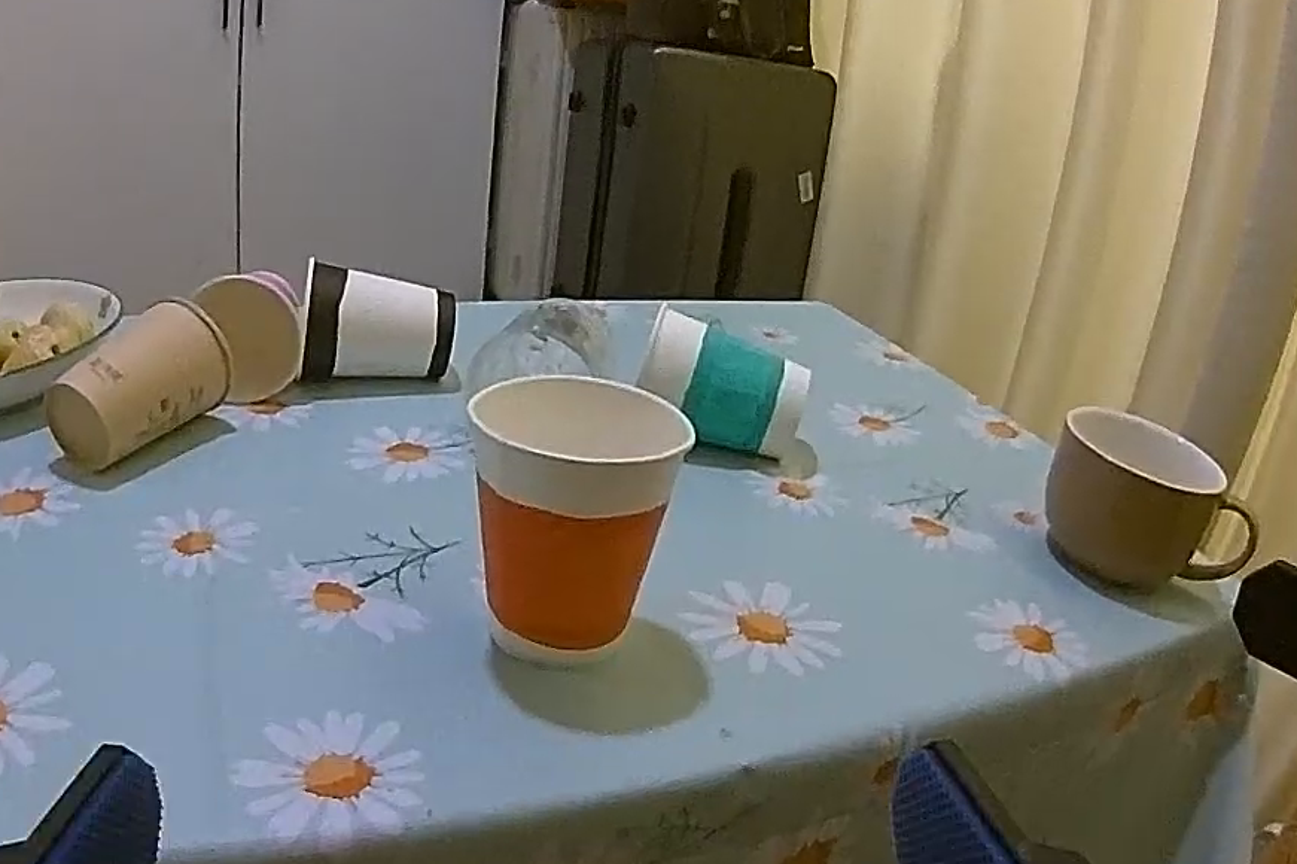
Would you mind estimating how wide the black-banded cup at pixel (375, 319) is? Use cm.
Around 8.8 cm across.
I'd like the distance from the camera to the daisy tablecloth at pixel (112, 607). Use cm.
Around 34.1 cm.
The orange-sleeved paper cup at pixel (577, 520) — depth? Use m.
0.300 m.
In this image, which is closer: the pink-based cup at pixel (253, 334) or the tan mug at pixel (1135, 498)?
The tan mug is nearer.
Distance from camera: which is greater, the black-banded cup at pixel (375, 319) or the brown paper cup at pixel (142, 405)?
My answer is the black-banded cup.
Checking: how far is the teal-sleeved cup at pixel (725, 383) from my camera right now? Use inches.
I'd estimate 19.0 in.
